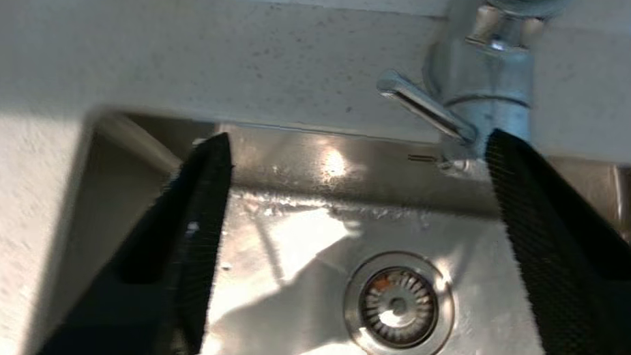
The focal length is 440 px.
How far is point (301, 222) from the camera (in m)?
0.527
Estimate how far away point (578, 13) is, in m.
0.336
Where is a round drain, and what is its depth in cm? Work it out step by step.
Position in the image: (397, 294)
Edges: (344, 308), (452, 308)
Span in the image = 452 − 344 = 108 px
True span ≈ 12.4 cm
Distance from the camera = focal length × true span / span in the image = 440 × 12.4 / 108 = 50.5 cm
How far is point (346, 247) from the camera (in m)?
0.522
